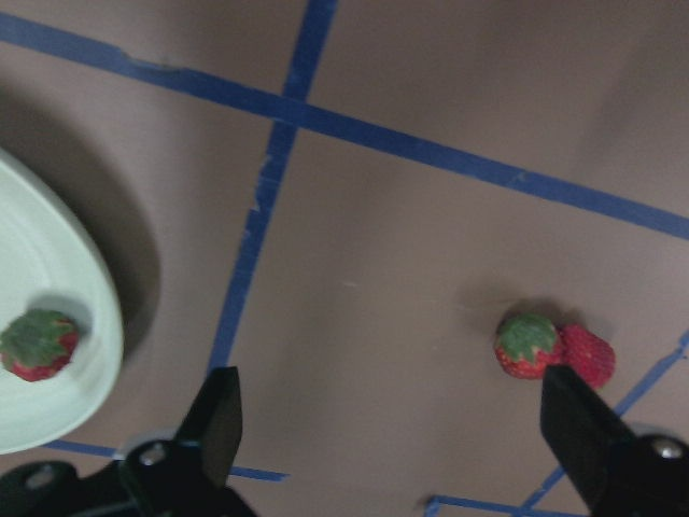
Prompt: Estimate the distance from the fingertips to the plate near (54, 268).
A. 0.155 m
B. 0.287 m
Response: A

